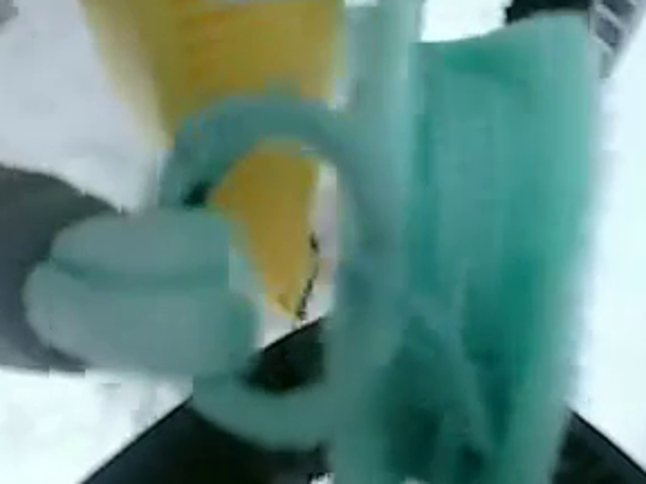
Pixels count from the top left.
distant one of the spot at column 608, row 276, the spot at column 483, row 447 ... The spot at column 608, row 276
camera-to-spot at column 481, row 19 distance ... 16.3 inches
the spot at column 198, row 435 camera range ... 4.5 inches
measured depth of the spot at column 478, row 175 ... 4.1 inches
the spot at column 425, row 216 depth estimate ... 4.1 inches
